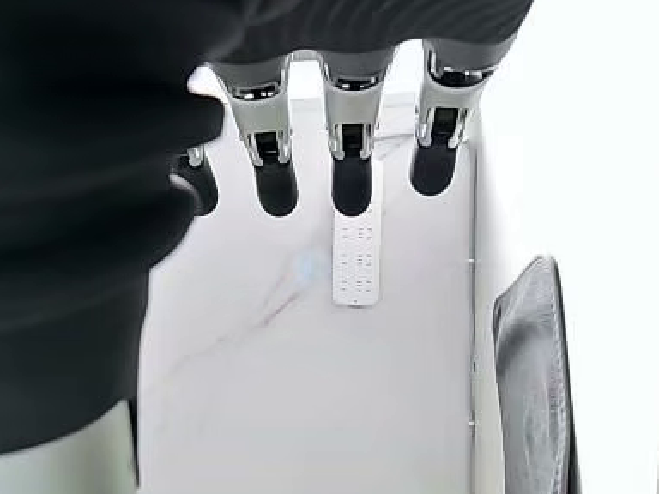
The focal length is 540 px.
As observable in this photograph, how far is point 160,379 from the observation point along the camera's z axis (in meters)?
0.752

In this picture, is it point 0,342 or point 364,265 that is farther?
point 364,265

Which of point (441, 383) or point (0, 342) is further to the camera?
point (441, 383)

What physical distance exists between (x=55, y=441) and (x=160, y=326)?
2.372 feet

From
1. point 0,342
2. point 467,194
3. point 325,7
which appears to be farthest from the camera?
point 467,194

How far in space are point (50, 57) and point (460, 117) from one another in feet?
0.431

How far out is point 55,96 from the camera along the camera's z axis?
0.165 ft

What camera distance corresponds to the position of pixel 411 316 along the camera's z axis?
2.385ft

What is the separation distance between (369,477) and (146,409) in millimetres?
329

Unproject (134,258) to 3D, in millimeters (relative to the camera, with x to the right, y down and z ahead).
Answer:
(-23, 2, 63)

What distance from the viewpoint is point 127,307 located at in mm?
65

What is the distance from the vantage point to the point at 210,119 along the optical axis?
0.069 metres

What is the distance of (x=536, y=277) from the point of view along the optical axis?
0.412 meters

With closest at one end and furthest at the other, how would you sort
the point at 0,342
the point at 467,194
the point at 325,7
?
the point at 0,342
the point at 325,7
the point at 467,194

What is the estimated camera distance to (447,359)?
723 mm

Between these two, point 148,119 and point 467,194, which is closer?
point 148,119

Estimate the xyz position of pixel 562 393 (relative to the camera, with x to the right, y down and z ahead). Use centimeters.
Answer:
(14.5, 9.3, 33.5)

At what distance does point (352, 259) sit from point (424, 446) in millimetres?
275

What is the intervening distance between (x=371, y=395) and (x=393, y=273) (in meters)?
0.171

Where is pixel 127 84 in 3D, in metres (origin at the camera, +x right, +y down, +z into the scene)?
(-0.021, -0.016, 0.056)

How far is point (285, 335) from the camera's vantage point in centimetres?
74.1

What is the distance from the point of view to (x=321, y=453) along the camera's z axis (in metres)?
0.742

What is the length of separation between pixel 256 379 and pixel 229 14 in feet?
2.367
